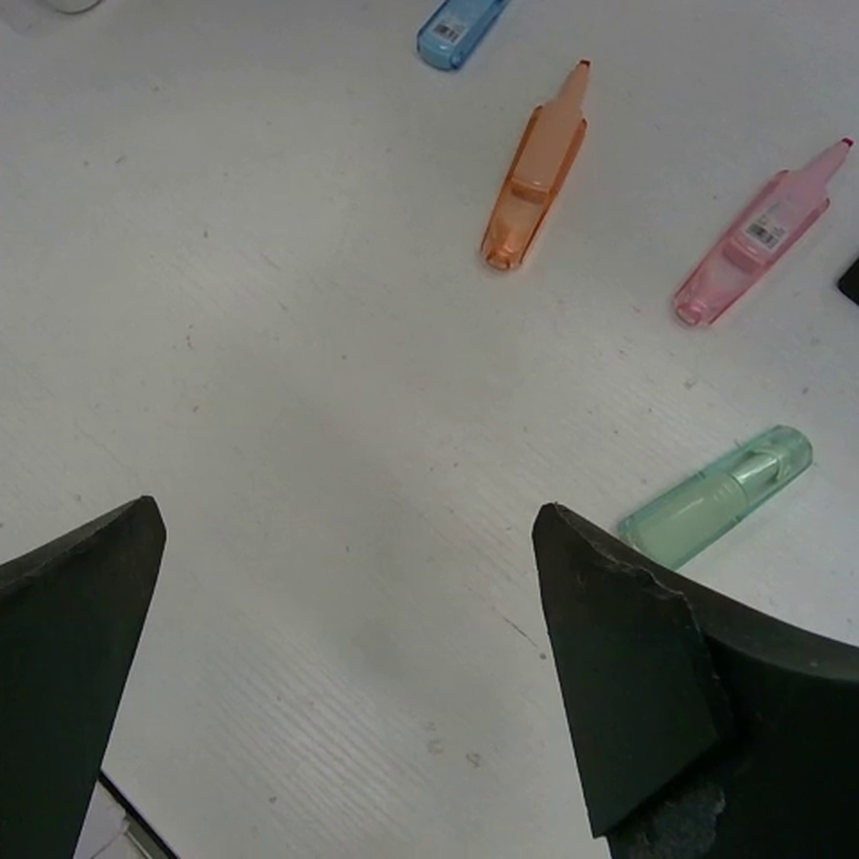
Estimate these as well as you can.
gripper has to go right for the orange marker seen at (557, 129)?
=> Yes
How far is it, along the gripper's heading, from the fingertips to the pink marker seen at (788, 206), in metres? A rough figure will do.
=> 0.19 metres
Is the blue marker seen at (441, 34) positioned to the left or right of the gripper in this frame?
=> Right
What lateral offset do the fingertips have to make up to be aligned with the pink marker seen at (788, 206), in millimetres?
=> Right 185 millimetres
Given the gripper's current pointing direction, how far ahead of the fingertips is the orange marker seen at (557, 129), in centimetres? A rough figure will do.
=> 24 centimetres
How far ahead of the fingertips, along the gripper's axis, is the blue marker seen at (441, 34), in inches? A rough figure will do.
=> 11 inches
